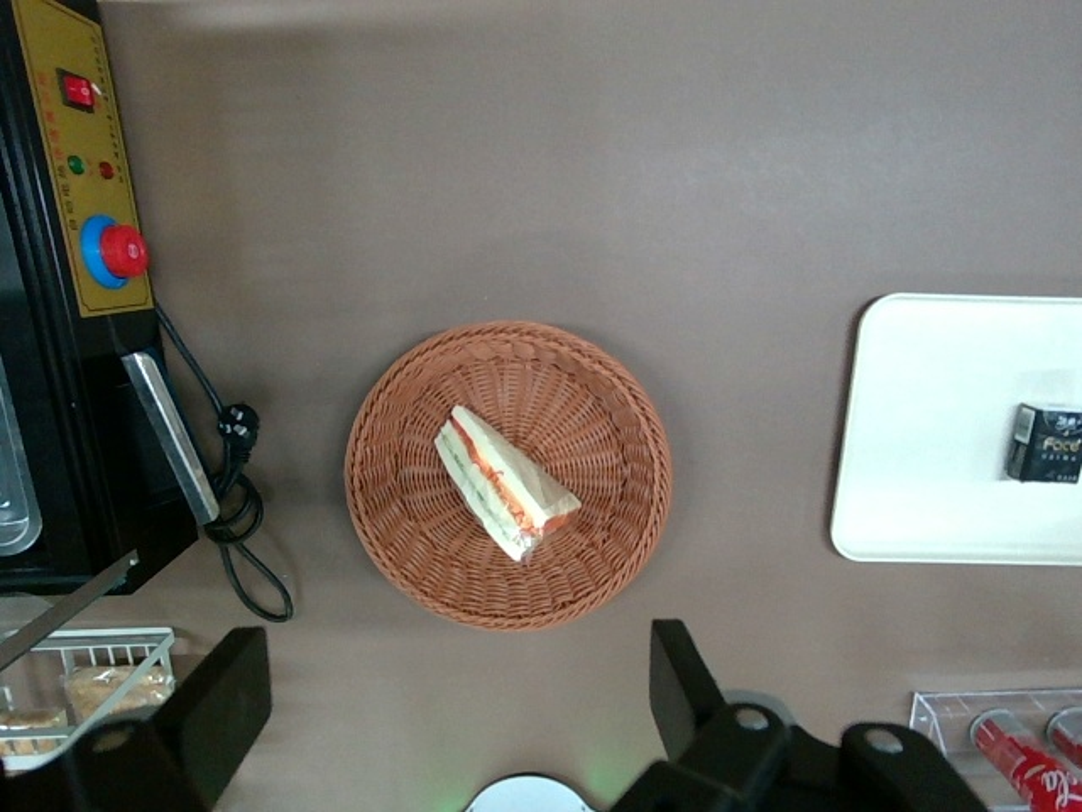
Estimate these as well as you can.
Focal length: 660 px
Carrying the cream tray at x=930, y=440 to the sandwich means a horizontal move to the left in the frame.
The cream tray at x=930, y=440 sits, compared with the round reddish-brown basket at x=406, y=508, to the right in the photo.
